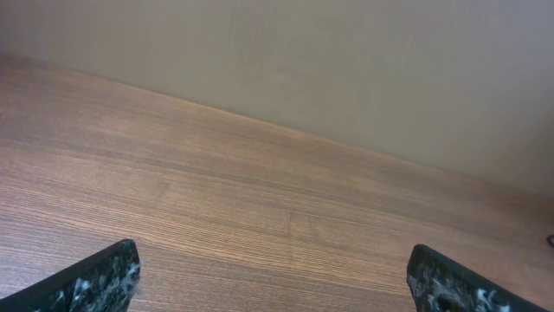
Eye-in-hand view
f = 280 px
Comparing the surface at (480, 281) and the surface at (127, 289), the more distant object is the surface at (127, 289).
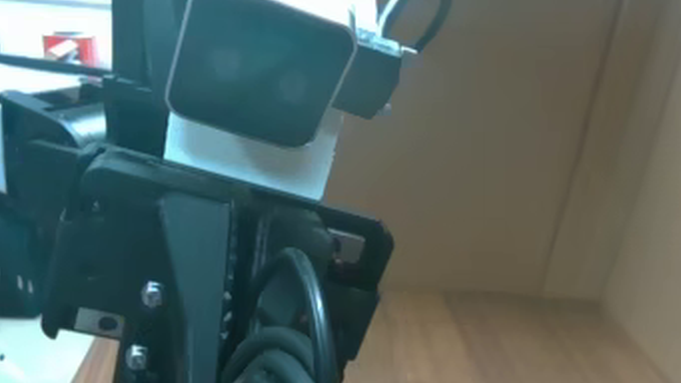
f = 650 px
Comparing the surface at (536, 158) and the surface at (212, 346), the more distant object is the surface at (536, 158).
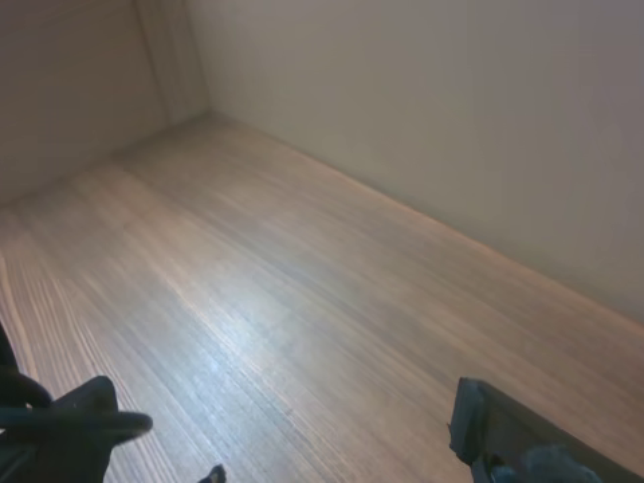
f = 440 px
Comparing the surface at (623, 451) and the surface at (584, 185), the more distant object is the surface at (584, 185).
